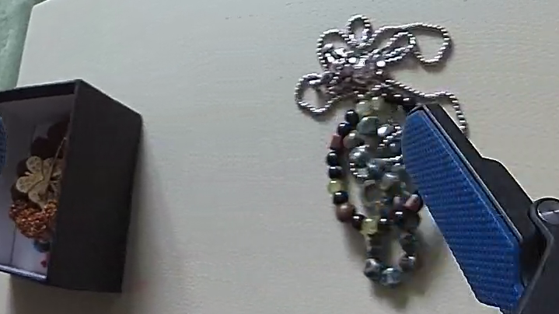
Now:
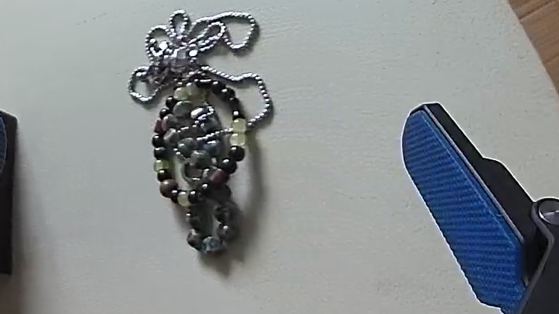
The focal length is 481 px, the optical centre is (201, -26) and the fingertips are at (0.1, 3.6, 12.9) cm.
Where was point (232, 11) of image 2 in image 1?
[423, 21]
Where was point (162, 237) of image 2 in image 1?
[328, 265]
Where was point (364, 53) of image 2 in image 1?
out of view
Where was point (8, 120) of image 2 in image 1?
[132, 117]
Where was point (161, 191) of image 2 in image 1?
[337, 215]
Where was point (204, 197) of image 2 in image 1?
[393, 225]
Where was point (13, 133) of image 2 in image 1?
[138, 133]
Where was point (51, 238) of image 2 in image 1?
[179, 256]
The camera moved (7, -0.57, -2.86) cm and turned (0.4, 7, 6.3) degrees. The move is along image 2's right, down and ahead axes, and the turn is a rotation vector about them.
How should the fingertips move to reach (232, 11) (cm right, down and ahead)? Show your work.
In image 1: (423, 21)
Lens distortion: too large to triangulate
Depth by eye ≈ 26.9 cm
Right of the camera = (x - centre x) * depth / focal length = (232 - 201) * 26.9 / 481 = 1.7 cm
Down from the camera = (y - centre y) * depth / focal length = (11 - (-26)) * 26.9 / 481 = 2.1 cm
From the fingertips = (right, down, depth) - fingertips = (1.7, 2.1, 26.9) - (0.1, 3.6, 12.9) = (1.6, -1.5, 14.0) cm
Would closing now pinch that exact spot? no
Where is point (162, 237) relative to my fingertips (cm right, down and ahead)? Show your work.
In image 1: (328, 265)
Lens distortion: too large to triangulate
Depth by eye ≈ 22.0 cm
Right of the camera ≈ -2.0 cm
Down from the camera ≈ 13.5 cm
From the fingertips = (right, down, depth) - fingertips = (-2.0, 13.5, 22.0) - (0.1, 3.6, 12.9) = (-2.1, 9.9, 9.1) cm
Would closing now pinch that exact spot? no
